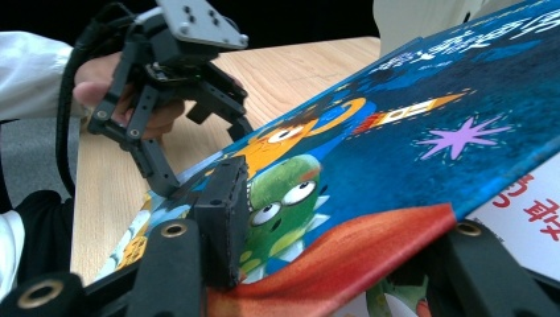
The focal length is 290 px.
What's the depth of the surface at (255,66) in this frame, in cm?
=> ~49.6 centimetres
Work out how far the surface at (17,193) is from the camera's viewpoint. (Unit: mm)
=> ~1195 millimetres
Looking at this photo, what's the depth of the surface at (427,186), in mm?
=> ~74 millimetres
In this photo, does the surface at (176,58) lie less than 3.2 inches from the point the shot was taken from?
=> no
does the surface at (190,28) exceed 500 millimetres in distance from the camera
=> no
